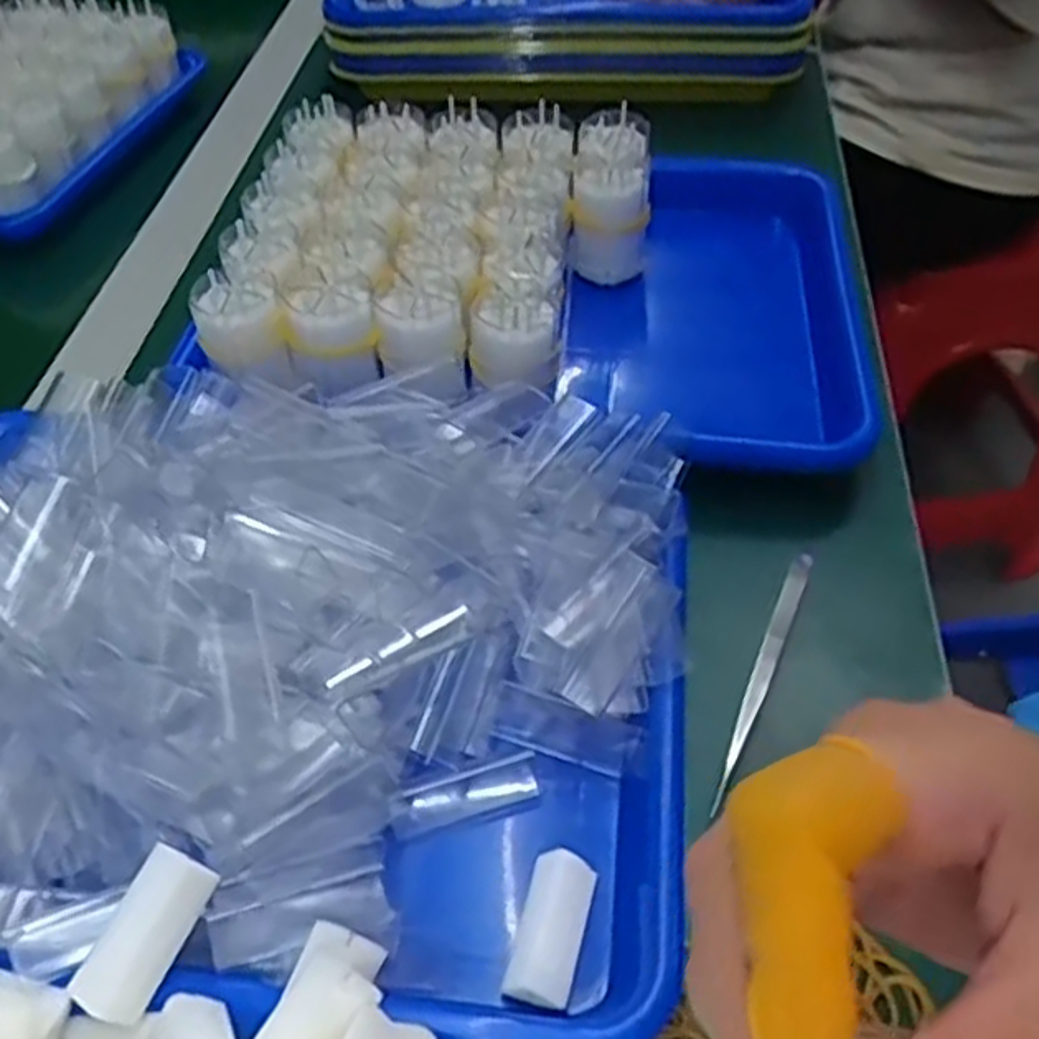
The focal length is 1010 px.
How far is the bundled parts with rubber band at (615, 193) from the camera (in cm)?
57.5
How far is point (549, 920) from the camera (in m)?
0.318
